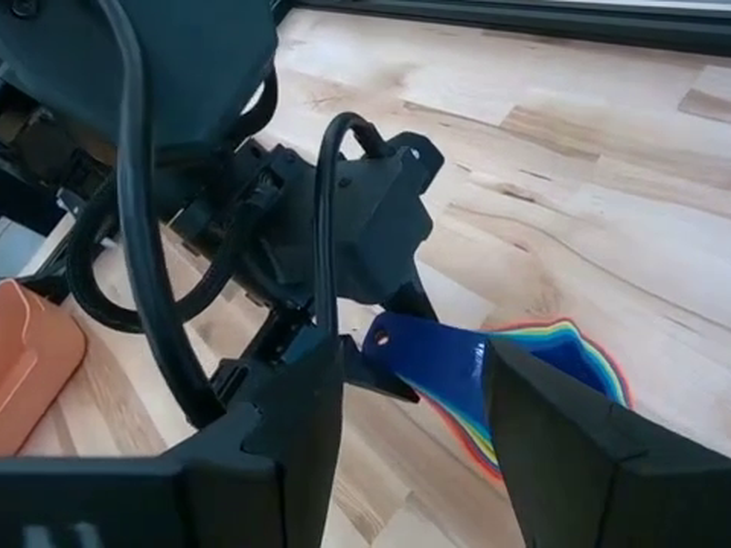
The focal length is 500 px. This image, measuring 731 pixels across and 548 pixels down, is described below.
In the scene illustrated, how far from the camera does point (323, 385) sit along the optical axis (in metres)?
0.08

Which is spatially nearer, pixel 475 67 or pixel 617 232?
pixel 617 232

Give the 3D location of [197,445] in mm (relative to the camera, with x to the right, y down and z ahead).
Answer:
(-21, 22, 62)

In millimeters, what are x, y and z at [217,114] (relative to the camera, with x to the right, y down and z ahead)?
(-41, -44, 136)

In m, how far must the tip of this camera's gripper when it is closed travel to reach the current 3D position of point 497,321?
0.24

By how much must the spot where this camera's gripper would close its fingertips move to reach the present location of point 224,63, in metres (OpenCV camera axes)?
(-0.050, -0.078, 0.027)

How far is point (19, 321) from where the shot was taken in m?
0.61

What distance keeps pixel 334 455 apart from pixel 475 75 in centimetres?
43.7

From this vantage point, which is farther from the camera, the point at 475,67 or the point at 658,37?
the point at 475,67

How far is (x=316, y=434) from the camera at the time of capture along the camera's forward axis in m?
0.07

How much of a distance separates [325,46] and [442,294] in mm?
407

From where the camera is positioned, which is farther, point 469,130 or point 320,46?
point 320,46

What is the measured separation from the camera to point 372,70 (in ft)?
1.79

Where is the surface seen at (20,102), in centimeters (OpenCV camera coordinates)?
(-12.3, -6.1, 17.5)

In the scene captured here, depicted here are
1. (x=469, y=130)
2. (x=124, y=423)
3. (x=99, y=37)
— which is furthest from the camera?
(x=124, y=423)

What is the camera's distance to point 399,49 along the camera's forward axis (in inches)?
21.13

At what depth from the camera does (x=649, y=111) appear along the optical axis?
1.142ft

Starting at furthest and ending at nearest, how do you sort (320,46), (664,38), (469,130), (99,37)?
1. (320,46)
2. (469,130)
3. (664,38)
4. (99,37)

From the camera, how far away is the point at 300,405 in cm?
7.3

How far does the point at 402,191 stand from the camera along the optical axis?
7.46 inches

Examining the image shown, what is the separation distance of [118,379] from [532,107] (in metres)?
0.49

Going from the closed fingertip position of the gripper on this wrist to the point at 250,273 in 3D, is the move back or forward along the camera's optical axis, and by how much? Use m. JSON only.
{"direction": "forward", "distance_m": 0.093}

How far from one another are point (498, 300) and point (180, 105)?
0.863 feet

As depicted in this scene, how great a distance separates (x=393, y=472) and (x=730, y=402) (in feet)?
0.65

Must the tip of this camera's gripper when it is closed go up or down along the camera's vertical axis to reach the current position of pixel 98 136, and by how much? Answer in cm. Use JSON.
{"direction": "up", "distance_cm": 5.6}

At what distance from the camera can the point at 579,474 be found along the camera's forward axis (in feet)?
0.21

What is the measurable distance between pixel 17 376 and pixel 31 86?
2.100 ft
